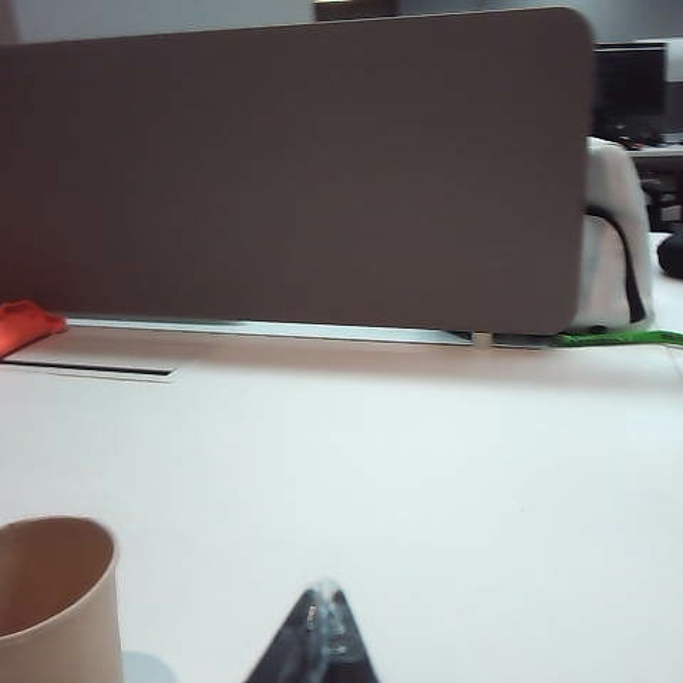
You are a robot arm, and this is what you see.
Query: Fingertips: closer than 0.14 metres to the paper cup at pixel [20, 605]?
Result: no
